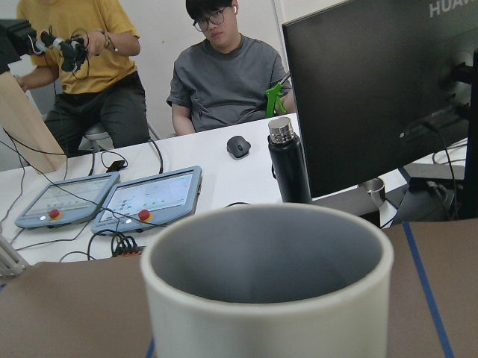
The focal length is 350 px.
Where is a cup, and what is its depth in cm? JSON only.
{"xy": [274, 280], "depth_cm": 15.5}
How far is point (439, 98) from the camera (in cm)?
57.7
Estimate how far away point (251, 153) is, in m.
1.086
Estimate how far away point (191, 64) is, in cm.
147.4
